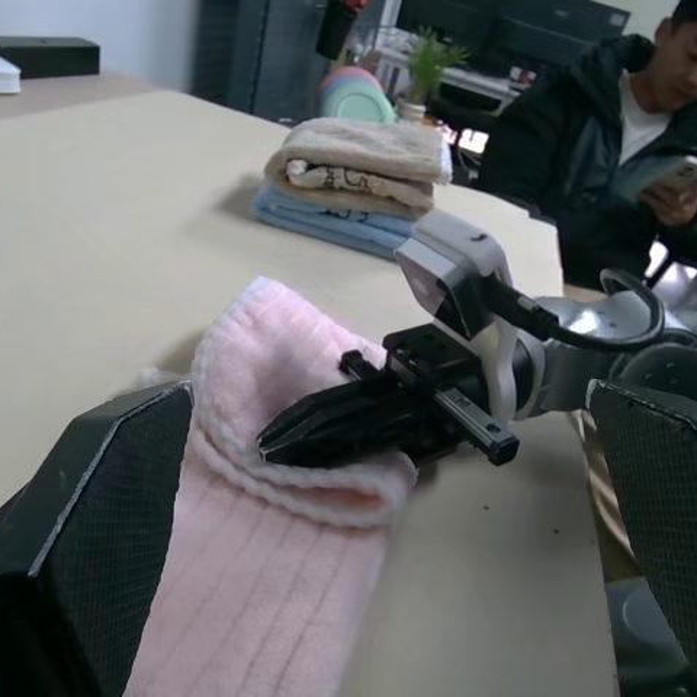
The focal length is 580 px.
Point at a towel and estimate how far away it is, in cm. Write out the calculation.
Pixel: (333, 163)
Edge pixels: (276, 153), (450, 176)
Span in the image = sqrt((450 - 276)**2 + (176 - 153)**2) = 176 px
True span ~ 15.1 cm
Distance from the camera = focal length * true span / span in the image = 580 * 15.1 / 176 = 49.8 cm
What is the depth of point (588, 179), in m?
1.17
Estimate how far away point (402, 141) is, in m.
0.53
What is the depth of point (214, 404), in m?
0.26
